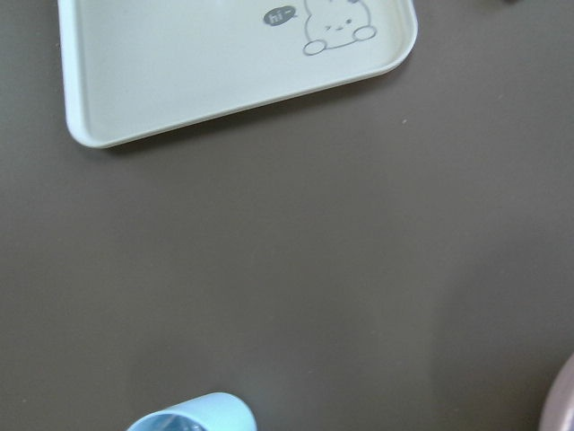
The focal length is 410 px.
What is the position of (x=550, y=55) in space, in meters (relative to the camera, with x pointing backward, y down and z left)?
(-0.304, -0.117, -0.193)

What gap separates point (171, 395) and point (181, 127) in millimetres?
219

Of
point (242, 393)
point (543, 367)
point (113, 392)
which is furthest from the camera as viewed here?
point (113, 392)

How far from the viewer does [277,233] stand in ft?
1.073

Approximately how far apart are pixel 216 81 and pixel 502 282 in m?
0.273

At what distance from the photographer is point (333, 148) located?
0.328m

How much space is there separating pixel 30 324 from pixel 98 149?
164 mm

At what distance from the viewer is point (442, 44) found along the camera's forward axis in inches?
12.67

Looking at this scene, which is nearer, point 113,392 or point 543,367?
point 543,367

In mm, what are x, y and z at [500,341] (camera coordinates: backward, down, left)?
(-284, 87, -146)

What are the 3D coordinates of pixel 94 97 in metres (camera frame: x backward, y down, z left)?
(-0.378, -0.106, 0.177)

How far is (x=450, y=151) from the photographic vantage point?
309 mm

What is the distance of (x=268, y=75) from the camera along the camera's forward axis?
345 millimetres

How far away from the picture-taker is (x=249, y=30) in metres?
0.355

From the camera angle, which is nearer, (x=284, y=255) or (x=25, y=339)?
(x=284, y=255)

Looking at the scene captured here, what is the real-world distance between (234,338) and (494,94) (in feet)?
0.885

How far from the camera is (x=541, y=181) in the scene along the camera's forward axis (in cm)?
29.3

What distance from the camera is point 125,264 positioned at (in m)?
0.350

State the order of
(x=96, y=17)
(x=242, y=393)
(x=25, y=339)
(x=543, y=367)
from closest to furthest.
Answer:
(x=543, y=367), (x=242, y=393), (x=25, y=339), (x=96, y=17)

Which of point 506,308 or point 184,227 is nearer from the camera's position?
point 506,308

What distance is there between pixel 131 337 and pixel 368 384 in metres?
0.191

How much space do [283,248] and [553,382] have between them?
0.672 ft

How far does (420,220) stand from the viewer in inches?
12.07
